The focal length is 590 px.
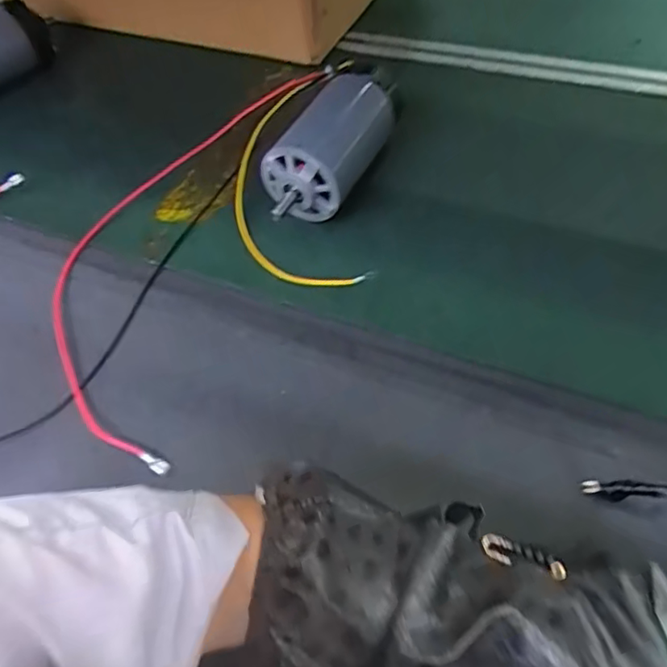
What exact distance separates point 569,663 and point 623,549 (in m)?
0.16

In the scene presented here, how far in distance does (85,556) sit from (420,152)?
0.54 meters

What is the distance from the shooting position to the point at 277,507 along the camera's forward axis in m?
0.32

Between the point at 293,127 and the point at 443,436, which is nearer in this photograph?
the point at 443,436

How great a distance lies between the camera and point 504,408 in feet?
1.40

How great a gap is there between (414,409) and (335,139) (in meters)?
0.28

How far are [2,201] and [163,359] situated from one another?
30.8 centimetres

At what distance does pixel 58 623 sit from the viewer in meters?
0.21

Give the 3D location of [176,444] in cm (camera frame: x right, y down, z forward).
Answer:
(-11.7, 8.3, 44.0)

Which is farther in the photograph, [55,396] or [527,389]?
[55,396]

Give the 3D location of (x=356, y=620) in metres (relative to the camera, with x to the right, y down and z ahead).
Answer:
(0.010, 0.132, 0.270)

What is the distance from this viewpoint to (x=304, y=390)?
45.9 cm

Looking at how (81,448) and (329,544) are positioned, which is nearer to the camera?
(329,544)

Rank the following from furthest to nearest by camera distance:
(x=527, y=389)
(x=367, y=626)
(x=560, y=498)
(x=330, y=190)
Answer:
(x=330, y=190) → (x=527, y=389) → (x=560, y=498) → (x=367, y=626)

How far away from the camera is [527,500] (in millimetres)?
391

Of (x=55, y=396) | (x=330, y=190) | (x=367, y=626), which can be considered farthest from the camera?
(x=330, y=190)

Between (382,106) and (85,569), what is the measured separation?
514 mm

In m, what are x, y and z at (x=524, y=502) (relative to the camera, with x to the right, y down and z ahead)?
(0.128, 0.113, 0.390)

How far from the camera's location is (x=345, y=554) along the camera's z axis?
0.29m

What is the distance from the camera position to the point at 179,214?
1.971 ft

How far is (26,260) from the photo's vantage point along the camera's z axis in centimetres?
58.7

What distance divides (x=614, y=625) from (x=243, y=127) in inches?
21.55

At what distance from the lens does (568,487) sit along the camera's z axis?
0.39m
